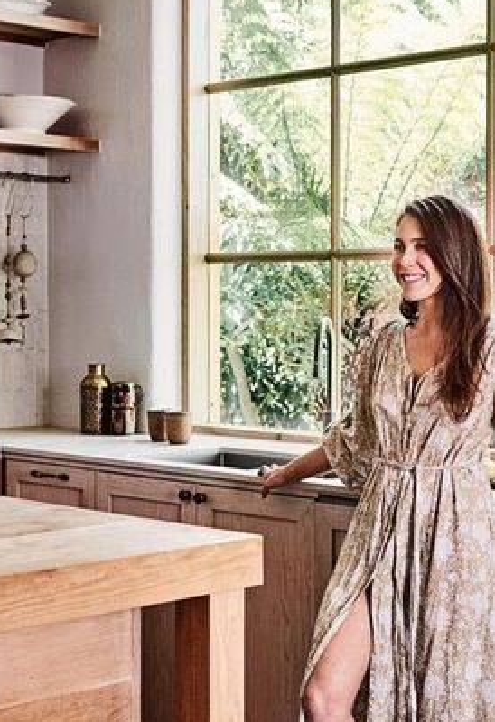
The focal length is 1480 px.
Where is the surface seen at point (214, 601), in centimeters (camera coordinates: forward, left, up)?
(247, 5, -40)

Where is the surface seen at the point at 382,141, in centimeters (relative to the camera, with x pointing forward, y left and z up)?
(441, -40, 66)

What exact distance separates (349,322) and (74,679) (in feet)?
6.90

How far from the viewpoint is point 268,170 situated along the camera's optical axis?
480 cm

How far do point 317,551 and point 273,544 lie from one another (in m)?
0.16

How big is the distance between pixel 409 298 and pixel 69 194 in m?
2.30

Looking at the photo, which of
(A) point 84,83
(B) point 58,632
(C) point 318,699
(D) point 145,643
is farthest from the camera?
(A) point 84,83

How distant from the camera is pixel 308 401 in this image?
465 centimetres

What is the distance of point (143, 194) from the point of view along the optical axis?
5.04 metres

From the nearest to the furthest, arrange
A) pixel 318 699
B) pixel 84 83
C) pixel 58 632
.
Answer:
pixel 58 632, pixel 318 699, pixel 84 83

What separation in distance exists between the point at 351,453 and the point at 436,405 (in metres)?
0.33

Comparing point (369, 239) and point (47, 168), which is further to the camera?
point (47, 168)

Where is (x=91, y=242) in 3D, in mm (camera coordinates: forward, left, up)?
(5261, 552, 420)

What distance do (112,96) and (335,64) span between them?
981 mm

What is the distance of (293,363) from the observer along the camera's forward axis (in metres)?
4.71

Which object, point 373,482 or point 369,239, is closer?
point 373,482

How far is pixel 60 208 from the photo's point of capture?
5.39 metres

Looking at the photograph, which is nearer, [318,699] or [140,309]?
[318,699]

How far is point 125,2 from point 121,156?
1.74 ft

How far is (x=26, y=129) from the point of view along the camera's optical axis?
507 cm

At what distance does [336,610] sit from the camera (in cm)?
330

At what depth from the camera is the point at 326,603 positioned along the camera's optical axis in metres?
3.35

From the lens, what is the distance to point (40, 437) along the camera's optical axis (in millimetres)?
4945
